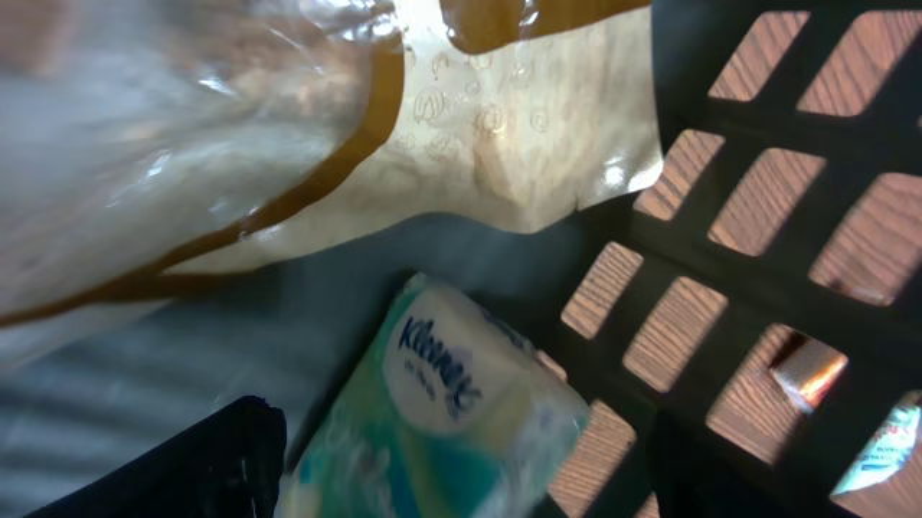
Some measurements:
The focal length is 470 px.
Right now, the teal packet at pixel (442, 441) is 0.007 meters from the gripper tips.
